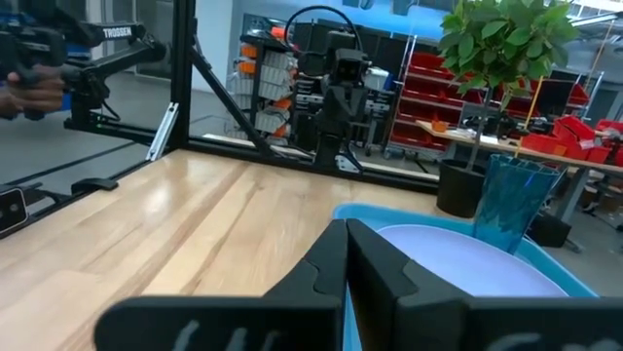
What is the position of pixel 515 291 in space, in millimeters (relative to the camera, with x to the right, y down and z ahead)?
(258, 145, 398)

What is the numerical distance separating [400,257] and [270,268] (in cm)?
32.7

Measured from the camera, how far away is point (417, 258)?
43.6 cm

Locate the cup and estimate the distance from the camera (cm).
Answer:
[510,200], 44.2 cm

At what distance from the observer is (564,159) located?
2093mm

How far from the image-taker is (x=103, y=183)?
0.495m

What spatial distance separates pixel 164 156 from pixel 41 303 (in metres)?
0.424

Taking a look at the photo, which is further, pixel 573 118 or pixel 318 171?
pixel 573 118

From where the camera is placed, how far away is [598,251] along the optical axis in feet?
7.871

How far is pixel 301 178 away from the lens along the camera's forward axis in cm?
68.1

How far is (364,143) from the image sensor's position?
365.9cm

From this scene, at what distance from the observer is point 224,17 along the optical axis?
465.6cm

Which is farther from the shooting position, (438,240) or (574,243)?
(574,243)

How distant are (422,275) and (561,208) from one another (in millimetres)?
3226

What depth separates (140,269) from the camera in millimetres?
338

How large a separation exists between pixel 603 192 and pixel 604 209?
191 mm

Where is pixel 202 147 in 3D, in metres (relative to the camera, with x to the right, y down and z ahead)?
(-0.255, -0.067, 0.732)

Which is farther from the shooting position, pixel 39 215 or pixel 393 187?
pixel 393 187
